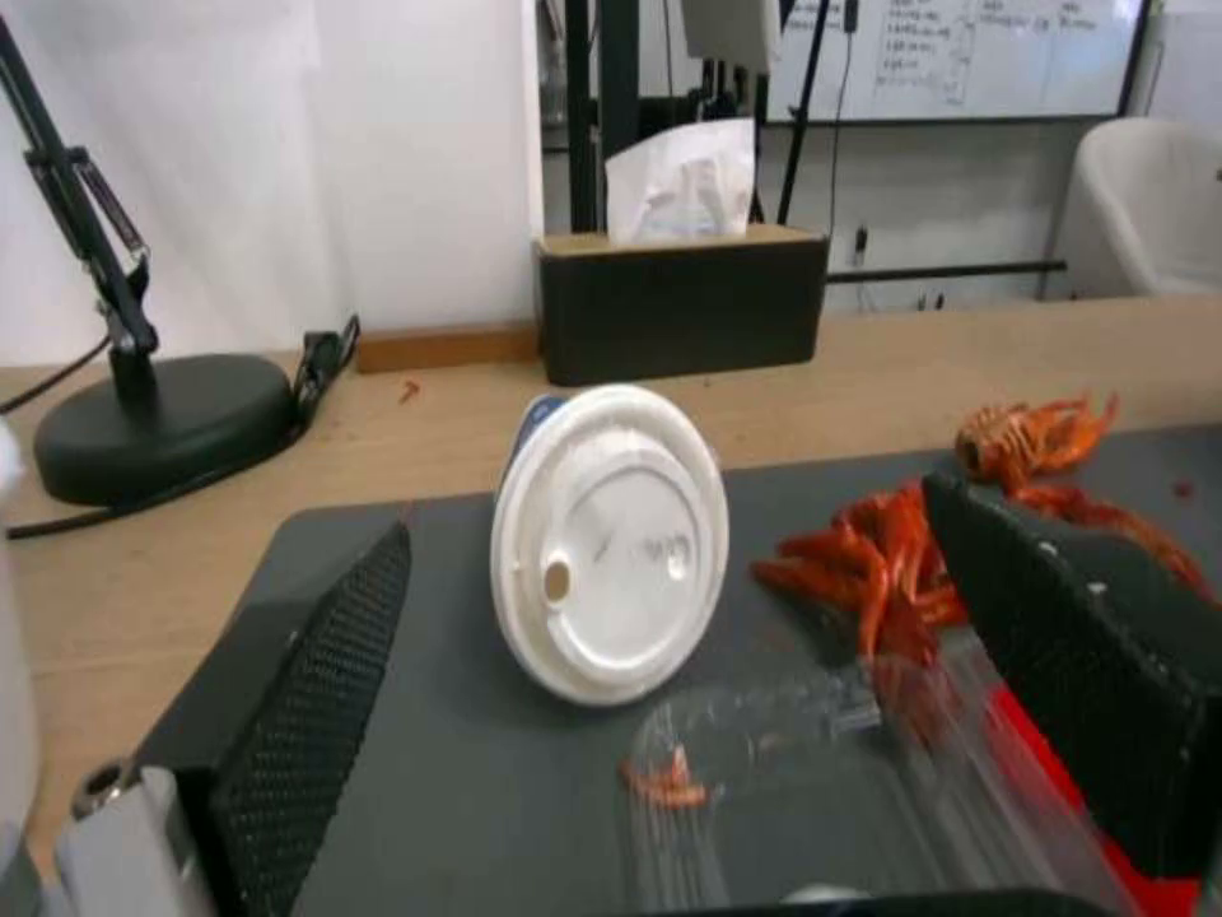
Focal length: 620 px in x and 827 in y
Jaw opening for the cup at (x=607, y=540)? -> ~9 cm
